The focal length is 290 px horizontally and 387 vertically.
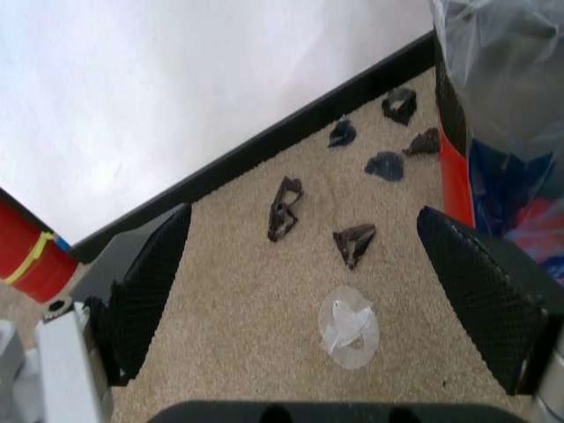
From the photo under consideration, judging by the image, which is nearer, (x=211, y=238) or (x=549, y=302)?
(x=549, y=302)

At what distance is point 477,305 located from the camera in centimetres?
9.1

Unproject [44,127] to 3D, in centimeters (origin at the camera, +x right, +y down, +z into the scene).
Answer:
(-40.2, -11.2, 48.5)

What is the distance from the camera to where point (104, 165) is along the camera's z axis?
1.775 ft

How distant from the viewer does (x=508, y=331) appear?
0.080 meters

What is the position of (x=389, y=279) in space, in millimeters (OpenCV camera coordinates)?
(145, 65, 381)

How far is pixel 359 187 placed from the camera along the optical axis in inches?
18.55

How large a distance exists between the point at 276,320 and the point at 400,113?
0.346m

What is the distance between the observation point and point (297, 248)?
0.460 meters

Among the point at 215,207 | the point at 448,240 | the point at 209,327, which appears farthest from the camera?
the point at 215,207

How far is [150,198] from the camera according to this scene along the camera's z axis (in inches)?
23.64

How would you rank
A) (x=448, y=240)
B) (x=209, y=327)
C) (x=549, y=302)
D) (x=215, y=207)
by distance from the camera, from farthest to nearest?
(x=215, y=207) > (x=209, y=327) > (x=448, y=240) > (x=549, y=302)

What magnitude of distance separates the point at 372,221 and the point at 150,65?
39.8cm

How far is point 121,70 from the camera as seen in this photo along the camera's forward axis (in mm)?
457

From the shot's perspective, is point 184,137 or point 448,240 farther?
point 184,137

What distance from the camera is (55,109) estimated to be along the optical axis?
0.473 metres

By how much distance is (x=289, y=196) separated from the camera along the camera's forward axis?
1.704 feet

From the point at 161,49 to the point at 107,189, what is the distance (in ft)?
0.831

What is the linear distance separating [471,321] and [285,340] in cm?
32.2

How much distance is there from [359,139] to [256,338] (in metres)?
0.314

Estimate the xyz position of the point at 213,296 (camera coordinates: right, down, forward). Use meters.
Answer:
(-0.109, 0.101, 0.472)

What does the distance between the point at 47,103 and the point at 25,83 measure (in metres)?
0.031

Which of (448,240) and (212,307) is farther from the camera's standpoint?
(212,307)
